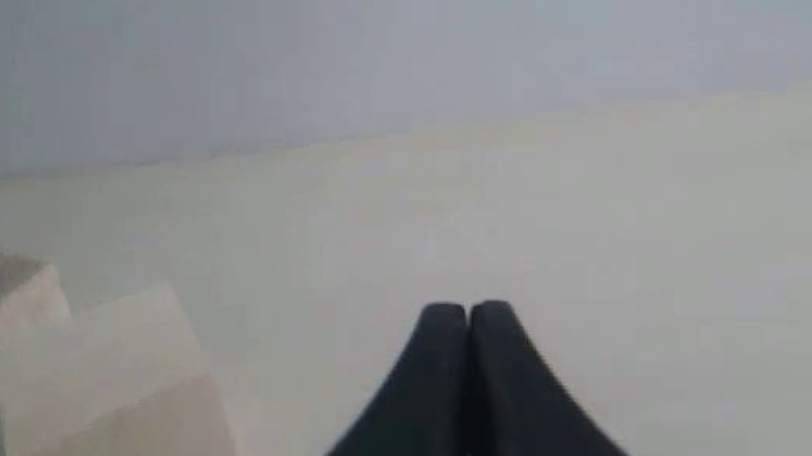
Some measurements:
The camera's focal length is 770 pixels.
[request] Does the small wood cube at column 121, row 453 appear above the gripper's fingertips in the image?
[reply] no
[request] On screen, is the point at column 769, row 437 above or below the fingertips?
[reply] below
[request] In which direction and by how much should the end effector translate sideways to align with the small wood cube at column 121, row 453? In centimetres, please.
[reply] 14 cm left
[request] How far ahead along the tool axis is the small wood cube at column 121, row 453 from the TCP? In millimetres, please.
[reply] 153 mm
